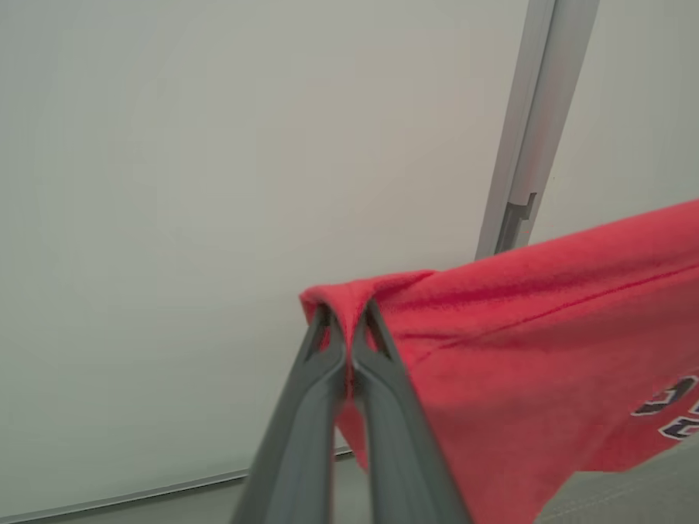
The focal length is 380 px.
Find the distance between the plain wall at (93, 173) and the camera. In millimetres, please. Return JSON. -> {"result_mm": 299}
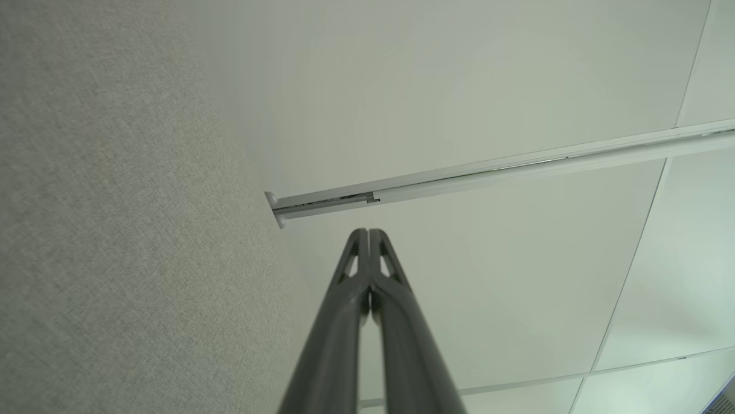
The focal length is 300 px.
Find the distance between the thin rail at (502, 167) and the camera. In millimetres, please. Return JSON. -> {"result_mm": 637}
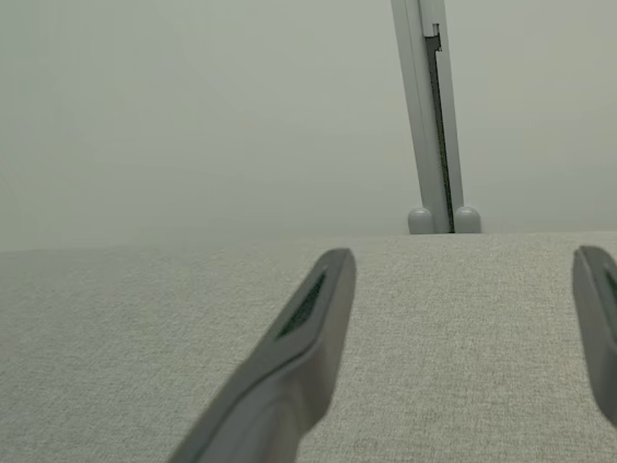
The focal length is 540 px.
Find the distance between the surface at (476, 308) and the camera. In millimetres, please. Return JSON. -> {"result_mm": 338}
